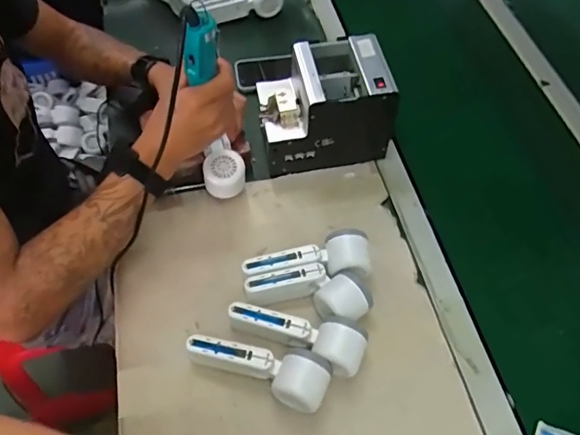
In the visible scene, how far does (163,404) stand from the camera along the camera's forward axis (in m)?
0.58

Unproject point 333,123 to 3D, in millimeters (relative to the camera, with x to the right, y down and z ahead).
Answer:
(60, -129, 689)

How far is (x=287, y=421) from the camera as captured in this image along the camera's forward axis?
58.7 cm

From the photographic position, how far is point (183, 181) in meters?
0.74

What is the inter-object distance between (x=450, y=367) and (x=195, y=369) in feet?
1.02

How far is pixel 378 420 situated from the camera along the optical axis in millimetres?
594

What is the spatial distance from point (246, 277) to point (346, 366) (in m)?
0.17

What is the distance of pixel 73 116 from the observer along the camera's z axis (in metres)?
1.25

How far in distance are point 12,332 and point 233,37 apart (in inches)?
25.35

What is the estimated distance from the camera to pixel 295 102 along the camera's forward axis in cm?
71.2

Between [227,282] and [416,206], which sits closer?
[227,282]

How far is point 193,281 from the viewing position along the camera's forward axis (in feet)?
2.20

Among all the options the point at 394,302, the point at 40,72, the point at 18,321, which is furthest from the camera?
the point at 40,72

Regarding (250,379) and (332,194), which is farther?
(332,194)

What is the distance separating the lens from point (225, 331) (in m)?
0.64

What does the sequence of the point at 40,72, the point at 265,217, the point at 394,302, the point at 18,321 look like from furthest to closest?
1. the point at 40,72
2. the point at 265,217
3. the point at 394,302
4. the point at 18,321

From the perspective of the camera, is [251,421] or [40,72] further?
[40,72]

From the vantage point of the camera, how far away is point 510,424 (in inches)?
22.84

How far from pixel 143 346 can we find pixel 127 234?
0.455 ft

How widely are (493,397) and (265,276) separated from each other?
0.31 m

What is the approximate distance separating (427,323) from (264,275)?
0.706ft

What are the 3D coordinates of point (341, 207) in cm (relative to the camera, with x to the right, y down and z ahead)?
(7.6, -1.5, 74.4)

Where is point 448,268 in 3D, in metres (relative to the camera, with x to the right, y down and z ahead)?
(0.220, 0.071, 0.700)
